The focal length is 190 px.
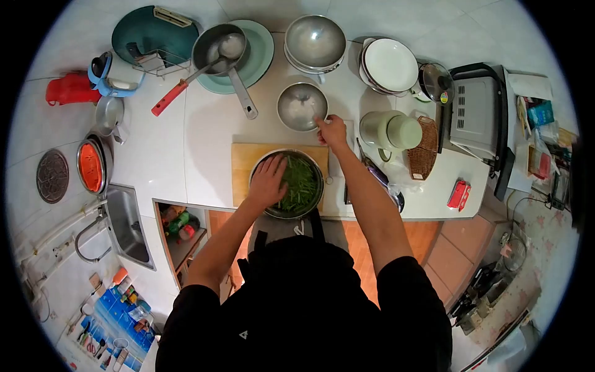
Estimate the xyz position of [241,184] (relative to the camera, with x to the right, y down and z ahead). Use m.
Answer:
(-0.193, -0.005, 0.670)

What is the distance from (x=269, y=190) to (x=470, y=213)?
110.5cm

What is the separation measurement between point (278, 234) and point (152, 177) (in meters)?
0.61

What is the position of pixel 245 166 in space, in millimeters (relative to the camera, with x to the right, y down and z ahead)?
(-172, -71, 649)

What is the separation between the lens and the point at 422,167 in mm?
651

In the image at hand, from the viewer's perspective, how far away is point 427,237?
1.52 metres

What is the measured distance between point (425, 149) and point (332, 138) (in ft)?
1.52

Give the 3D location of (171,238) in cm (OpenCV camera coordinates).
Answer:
(-93.9, 39.4, 119.7)

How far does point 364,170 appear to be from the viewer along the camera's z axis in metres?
0.40

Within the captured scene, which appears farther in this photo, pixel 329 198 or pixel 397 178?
pixel 329 198

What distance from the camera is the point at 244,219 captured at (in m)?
0.48

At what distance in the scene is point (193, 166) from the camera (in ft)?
2.18

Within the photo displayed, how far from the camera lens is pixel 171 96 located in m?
0.35

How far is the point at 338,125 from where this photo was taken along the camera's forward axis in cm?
51.4

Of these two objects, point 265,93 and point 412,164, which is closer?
point 265,93

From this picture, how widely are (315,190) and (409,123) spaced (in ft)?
1.20

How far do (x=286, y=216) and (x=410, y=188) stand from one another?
0.52m

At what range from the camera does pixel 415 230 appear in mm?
1576

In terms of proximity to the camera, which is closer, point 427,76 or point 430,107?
point 427,76

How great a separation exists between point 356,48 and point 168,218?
161.6cm

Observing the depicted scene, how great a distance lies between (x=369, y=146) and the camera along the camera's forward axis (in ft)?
2.15
